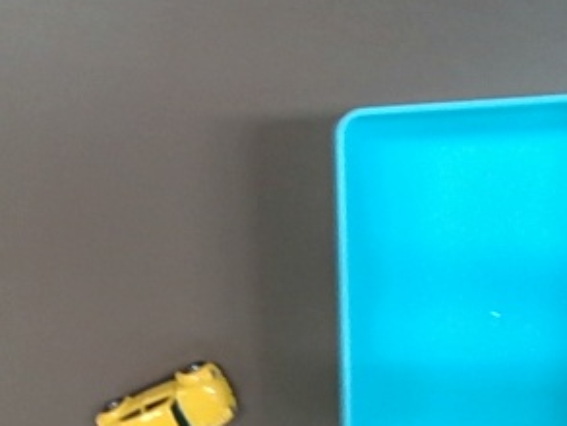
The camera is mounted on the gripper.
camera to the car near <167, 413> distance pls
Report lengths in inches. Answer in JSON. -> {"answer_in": 20.8}
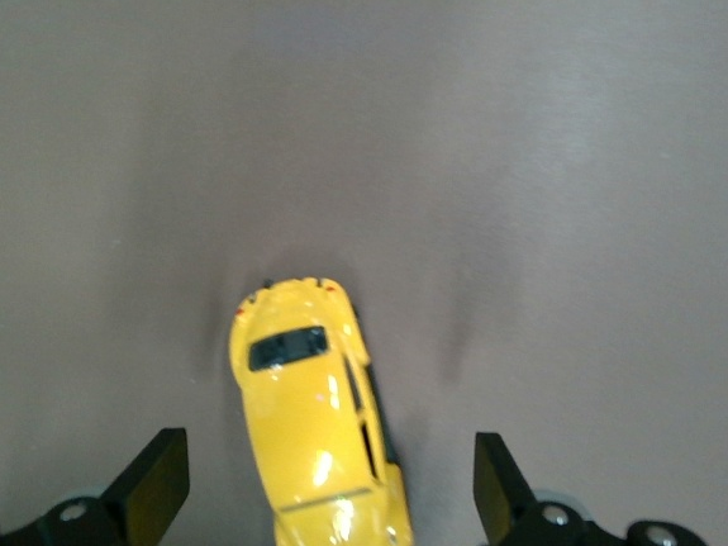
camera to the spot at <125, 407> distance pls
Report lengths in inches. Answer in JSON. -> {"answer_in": 7.4}
